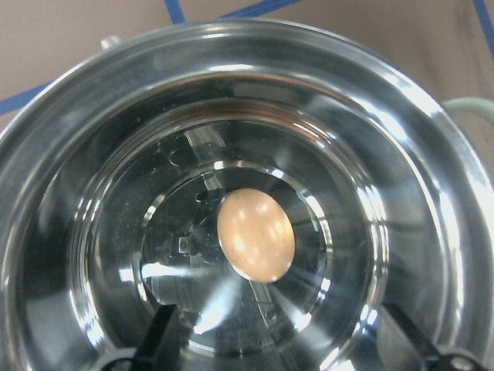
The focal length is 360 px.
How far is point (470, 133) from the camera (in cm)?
30.2
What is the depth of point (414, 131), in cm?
16.3
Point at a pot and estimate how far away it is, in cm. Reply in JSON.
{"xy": [113, 117], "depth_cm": 16.3}
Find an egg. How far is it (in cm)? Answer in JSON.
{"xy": [256, 236], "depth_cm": 23.8}
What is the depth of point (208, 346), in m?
0.241
